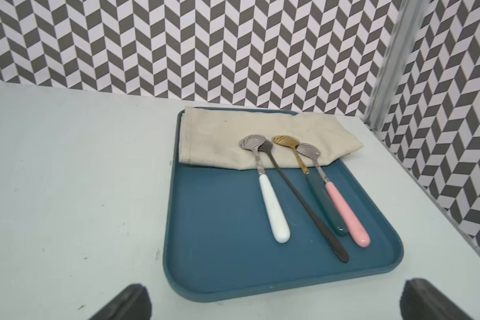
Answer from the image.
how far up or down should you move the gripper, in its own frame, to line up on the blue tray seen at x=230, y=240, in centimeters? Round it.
down by 10

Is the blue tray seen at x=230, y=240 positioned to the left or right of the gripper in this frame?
left

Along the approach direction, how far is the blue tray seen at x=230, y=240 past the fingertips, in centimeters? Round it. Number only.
12

